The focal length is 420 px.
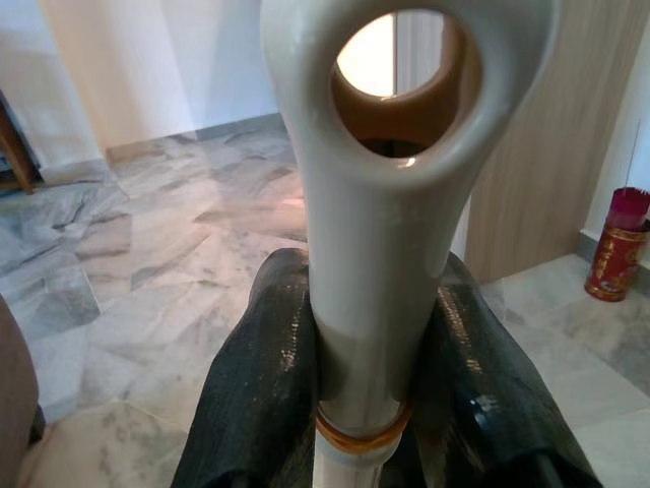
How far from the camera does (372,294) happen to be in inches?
2.38

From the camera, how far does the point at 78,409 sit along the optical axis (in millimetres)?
981

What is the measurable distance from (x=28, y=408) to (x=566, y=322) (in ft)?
4.096

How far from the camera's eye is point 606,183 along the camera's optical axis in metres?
1.145

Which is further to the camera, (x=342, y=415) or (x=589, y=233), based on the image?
(x=589, y=233)

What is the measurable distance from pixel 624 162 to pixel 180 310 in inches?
51.24

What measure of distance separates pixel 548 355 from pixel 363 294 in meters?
1.094

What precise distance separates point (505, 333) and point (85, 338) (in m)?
1.352

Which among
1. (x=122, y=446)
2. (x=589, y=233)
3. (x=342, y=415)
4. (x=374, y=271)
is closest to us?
(x=374, y=271)

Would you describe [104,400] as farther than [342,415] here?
Yes

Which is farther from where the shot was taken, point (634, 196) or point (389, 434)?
point (634, 196)

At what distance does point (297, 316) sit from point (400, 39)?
48.57 inches

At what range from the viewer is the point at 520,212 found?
1120 mm

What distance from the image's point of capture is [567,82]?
0.953 metres

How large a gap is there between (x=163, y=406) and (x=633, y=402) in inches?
41.16

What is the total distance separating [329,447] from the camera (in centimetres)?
9.2

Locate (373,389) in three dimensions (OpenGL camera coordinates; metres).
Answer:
(0.008, -0.027, -0.076)

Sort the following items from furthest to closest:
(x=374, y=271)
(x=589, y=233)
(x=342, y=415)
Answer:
(x=589, y=233) > (x=342, y=415) > (x=374, y=271)

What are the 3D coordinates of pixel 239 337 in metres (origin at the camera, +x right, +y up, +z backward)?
(-0.014, -0.015, -0.066)

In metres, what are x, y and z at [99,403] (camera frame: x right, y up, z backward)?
(-0.553, -0.386, -0.990)

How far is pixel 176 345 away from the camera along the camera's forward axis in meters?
1.123

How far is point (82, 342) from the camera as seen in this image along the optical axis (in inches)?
45.93

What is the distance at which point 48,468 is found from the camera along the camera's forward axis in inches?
34.38
